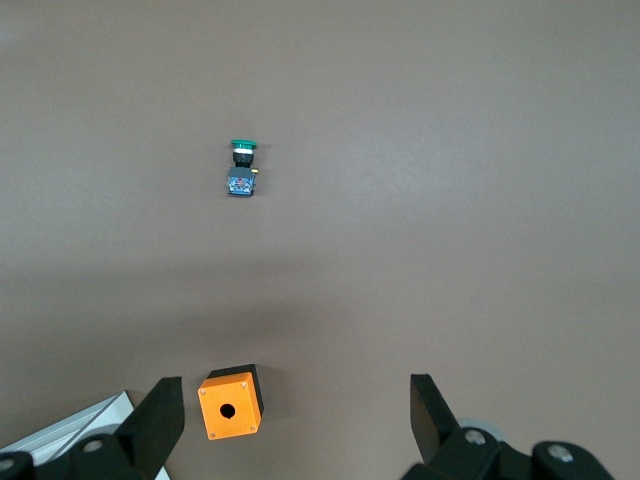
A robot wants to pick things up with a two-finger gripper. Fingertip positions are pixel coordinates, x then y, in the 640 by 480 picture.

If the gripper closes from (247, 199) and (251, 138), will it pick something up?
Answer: Yes

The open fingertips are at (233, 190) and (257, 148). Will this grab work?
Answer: No

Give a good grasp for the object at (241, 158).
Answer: [[226, 166], [265, 171]]

